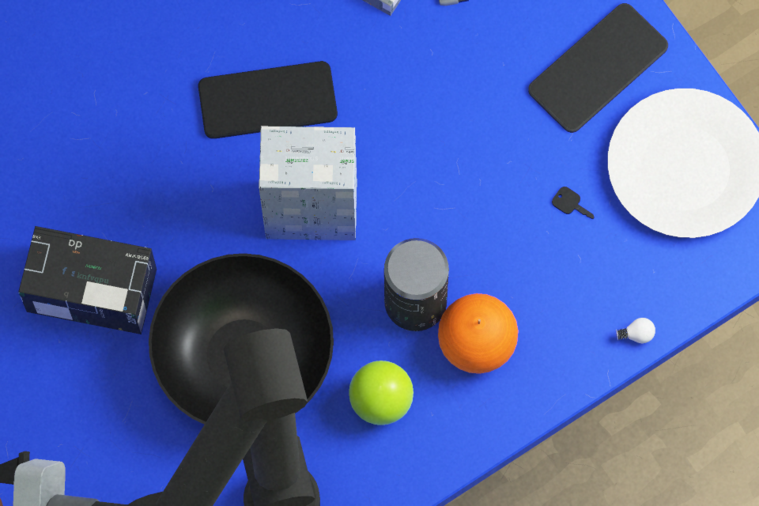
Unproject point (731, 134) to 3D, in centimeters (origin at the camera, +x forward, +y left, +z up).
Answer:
(310.4, -37.7, 12.7)

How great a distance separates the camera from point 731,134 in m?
3.104

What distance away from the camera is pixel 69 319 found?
3049mm

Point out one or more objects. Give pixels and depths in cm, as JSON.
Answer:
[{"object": "bulb", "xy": [637, 331], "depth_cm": 302.3}, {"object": "key", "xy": [569, 202], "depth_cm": 308.9}]

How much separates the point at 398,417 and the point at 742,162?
468 mm

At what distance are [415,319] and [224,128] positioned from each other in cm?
30.7

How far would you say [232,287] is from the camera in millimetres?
3047

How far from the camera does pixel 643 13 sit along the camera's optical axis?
3.159m

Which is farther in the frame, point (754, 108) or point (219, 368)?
point (754, 108)

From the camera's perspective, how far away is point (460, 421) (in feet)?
9.906

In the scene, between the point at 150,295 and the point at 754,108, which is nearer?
the point at 150,295

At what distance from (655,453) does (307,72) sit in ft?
2.809

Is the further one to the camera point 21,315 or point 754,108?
point 754,108

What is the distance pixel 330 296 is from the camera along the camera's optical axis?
120.55 inches

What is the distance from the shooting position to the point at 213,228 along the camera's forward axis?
3086 mm

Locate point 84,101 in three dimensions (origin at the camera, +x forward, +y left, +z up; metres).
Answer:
(3.131, 0.319, 0.164)

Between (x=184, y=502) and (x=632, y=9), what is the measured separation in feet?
2.857

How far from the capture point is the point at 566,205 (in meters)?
3.088
